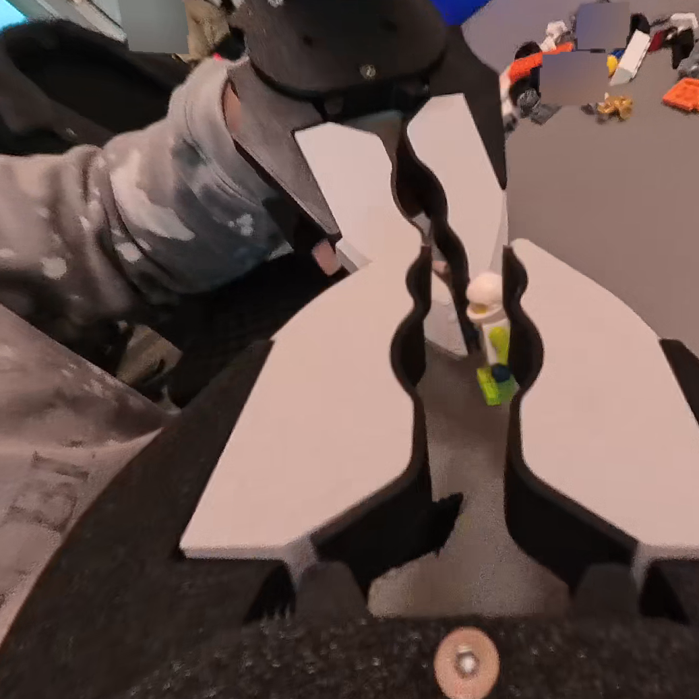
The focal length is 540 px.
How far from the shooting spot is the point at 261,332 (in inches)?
15.31

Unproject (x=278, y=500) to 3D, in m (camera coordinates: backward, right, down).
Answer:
(-0.074, -0.007, 0.018)

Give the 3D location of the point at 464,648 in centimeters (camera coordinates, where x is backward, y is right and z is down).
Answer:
(-5.4, 1.2, 2.8)

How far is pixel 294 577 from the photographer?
2.74 inches

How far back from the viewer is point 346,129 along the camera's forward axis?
0.603 ft

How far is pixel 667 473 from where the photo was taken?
66 millimetres

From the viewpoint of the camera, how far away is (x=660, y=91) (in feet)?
0.827

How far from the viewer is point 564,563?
7.2cm

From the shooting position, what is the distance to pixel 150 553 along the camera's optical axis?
7.2 centimetres

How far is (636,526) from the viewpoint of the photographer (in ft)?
0.204

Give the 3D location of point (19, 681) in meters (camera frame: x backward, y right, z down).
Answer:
(-0.064, -0.029, 0.031)

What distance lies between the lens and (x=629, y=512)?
63mm
